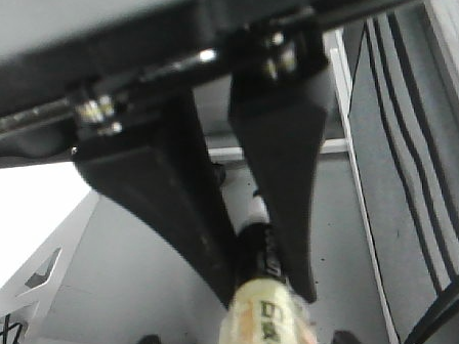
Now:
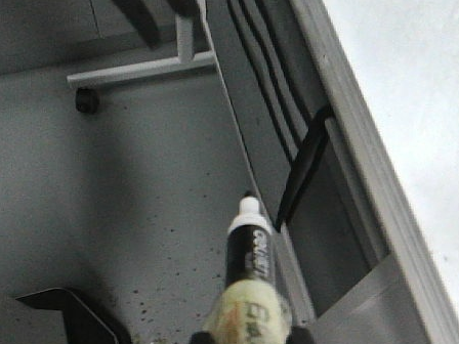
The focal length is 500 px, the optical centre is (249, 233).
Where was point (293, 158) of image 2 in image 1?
[442, 288]
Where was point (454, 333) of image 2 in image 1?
out of view
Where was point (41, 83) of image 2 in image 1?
hidden
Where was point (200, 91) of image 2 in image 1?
[325, 175]
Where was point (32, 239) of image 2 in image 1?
[144, 301]
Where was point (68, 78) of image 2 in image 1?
hidden
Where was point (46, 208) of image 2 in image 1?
[162, 272]
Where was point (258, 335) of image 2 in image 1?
moved
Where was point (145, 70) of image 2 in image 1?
hidden
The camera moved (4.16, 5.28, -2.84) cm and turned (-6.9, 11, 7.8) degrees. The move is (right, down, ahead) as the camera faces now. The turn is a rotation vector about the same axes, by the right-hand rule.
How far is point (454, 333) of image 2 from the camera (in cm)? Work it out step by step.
Match in image 1: out of view, so can't triangulate
Estimated depth ≈ 26.8 cm
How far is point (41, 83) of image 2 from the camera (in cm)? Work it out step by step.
Match in image 1: hidden, so can't triangulate
Estimated depth ≈ 124.9 cm
